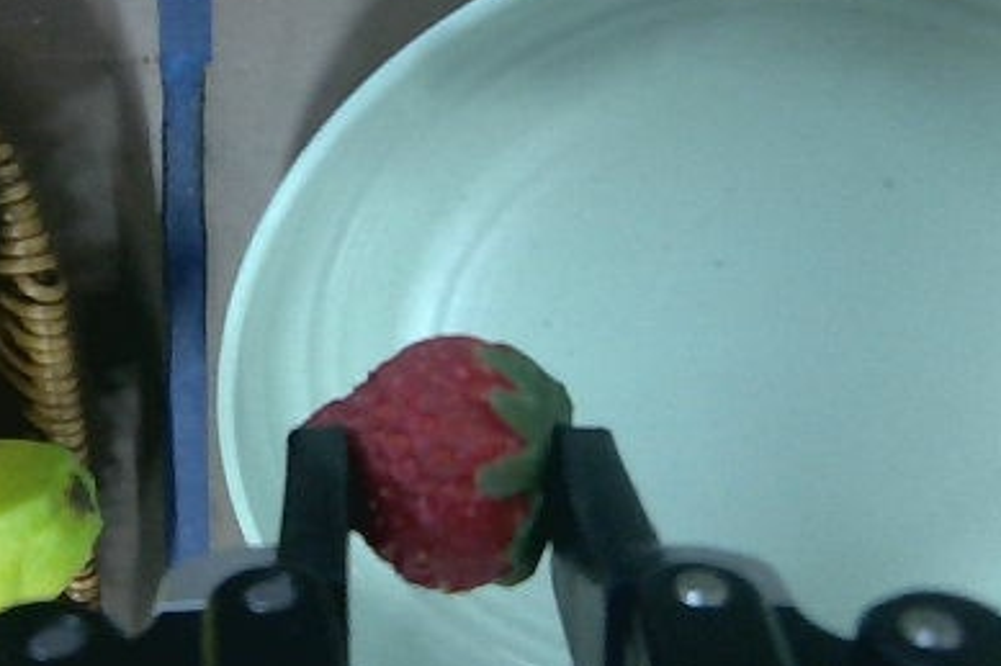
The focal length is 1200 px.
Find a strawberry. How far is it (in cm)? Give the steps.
Position in the image: (454, 420)
Endpoints: (409, 348), (516, 579)
Apparent size = sqrt((516 - 409)^2 + (579 - 348)^2) = 255 px
Real size ≈ 3.1 cm
Distance from the camera = focal length * real size / apparent size = 1200 * 3.1 / 255 = 14.6 cm
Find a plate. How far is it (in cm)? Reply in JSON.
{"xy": [801, 176], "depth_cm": 20.3}
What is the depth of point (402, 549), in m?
0.145
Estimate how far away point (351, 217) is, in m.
0.204
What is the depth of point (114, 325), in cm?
24.3
